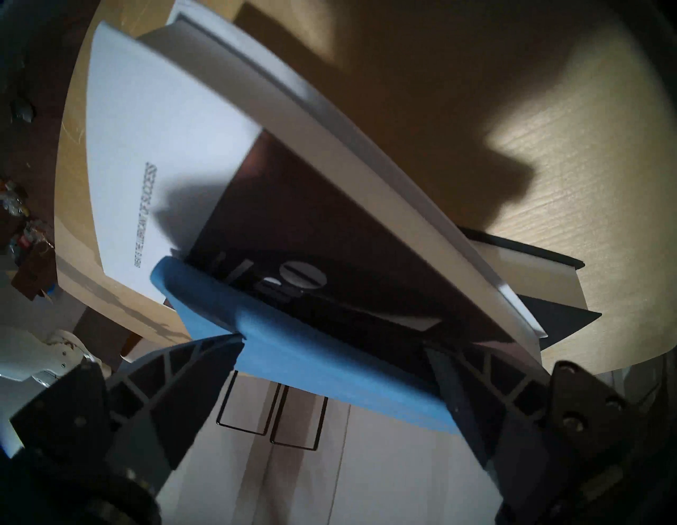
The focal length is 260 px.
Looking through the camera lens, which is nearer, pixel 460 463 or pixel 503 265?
pixel 503 265

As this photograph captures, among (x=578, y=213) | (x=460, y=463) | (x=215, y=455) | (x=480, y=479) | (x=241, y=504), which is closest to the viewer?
(x=578, y=213)

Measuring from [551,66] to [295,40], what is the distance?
0.339ft

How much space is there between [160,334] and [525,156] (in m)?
0.773

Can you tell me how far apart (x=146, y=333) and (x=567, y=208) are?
898 mm

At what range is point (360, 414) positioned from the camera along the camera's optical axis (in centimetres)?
133.3

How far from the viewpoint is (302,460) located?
1577mm

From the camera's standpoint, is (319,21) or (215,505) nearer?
(319,21)

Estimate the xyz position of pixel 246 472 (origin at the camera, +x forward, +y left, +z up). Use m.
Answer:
(1.570, 0.593, -1.472)

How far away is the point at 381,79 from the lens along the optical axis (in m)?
0.099

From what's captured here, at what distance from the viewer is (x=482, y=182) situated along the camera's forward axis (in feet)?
0.411

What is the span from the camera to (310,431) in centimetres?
168.3

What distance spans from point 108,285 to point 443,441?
1.425 metres

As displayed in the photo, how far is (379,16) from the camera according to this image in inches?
3.15

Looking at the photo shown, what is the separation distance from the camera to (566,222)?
0.129m

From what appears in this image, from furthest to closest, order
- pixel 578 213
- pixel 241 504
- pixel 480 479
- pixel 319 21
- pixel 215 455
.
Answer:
pixel 215 455 > pixel 241 504 > pixel 480 479 > pixel 578 213 > pixel 319 21

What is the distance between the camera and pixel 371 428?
125.5 centimetres

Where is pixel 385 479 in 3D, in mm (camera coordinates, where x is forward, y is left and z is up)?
(1058, -248, -1021)

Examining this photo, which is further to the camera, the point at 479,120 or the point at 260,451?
the point at 260,451

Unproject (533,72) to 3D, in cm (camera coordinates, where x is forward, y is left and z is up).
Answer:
(8.0, -7.9, 7.4)

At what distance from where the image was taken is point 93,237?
27.1 centimetres

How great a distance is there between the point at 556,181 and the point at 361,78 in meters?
0.109

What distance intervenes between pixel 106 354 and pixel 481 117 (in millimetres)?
4112
